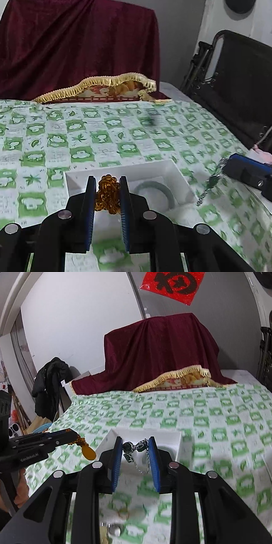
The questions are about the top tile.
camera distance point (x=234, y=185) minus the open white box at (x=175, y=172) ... 0.055m
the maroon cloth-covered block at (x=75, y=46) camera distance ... 0.369m
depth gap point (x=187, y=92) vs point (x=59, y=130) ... 0.519m
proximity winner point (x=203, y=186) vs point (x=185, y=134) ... point (x=203, y=186)
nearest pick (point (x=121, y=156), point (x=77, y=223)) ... point (x=77, y=223)
